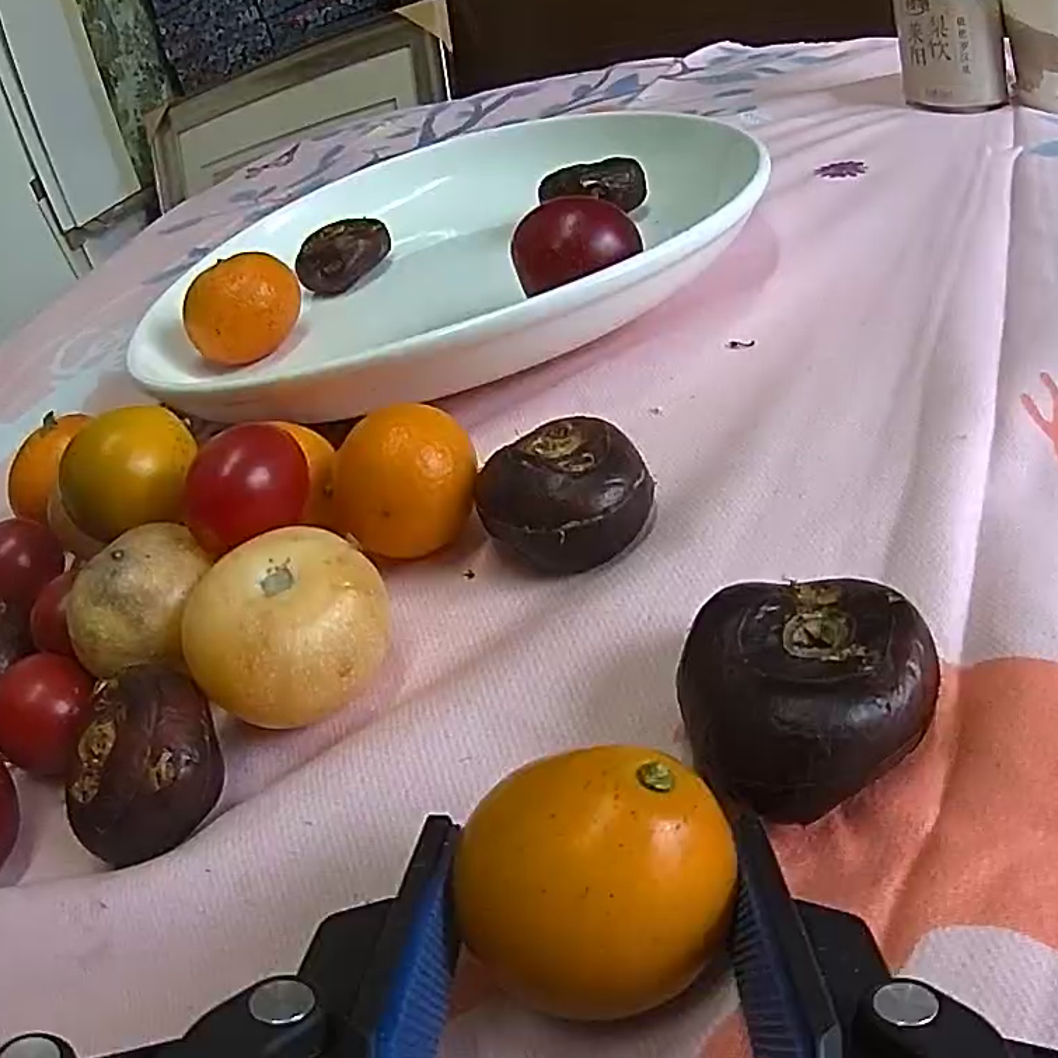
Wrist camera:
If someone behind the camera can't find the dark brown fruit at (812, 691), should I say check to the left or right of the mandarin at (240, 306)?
right
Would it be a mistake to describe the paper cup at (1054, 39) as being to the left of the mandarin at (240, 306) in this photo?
yes
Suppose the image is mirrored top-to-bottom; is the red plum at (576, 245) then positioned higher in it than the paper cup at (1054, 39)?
yes
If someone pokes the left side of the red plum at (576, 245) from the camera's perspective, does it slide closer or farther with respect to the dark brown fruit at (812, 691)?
closer
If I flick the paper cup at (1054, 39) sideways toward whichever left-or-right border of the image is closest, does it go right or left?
right
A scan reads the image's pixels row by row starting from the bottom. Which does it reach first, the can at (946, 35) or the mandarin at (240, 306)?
the mandarin
